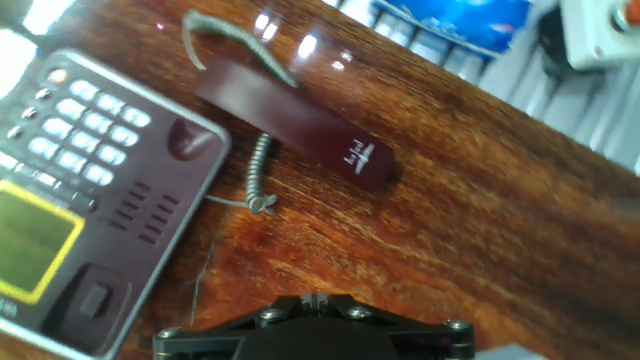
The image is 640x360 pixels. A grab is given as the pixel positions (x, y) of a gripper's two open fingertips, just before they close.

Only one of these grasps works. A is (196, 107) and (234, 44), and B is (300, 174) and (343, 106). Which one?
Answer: B

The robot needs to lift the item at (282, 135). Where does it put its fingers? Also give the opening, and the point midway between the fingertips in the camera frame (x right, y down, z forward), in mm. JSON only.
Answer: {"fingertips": [[278, 157], [315, 92]], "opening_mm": 70, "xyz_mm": [-24, -47, 416]}

